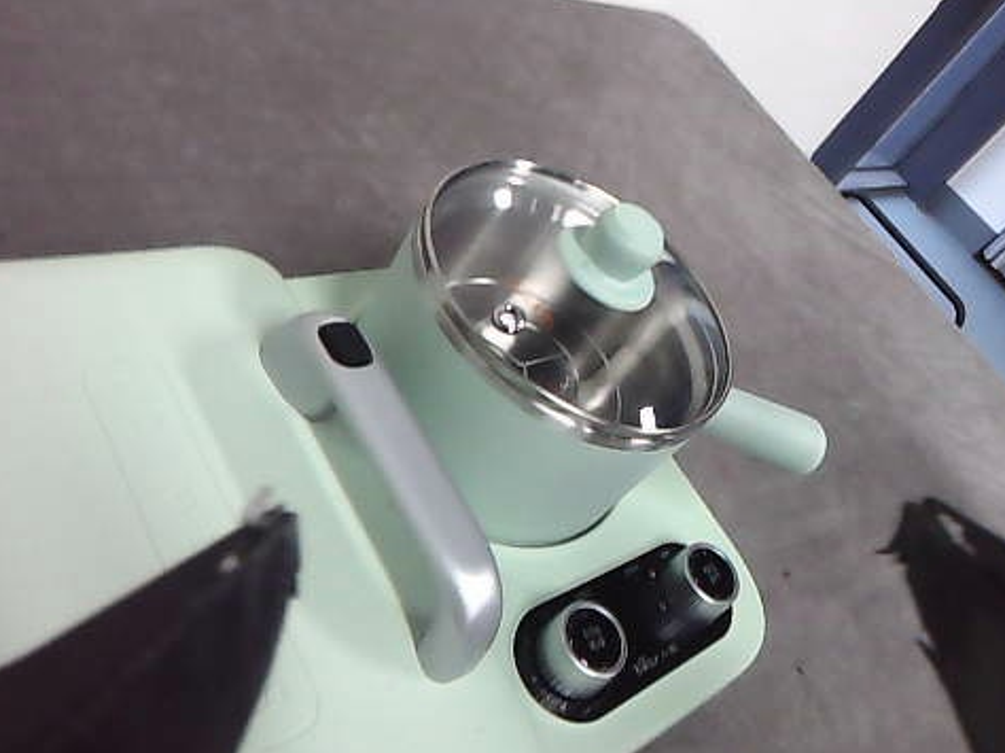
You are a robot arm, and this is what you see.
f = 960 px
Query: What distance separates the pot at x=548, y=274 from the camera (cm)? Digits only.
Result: 41.9
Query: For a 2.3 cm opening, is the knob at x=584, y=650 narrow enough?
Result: Nope
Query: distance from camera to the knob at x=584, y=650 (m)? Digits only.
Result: 0.388
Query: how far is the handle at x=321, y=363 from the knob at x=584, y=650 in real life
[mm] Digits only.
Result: 157
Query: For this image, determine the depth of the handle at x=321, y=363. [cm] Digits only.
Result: 34.5
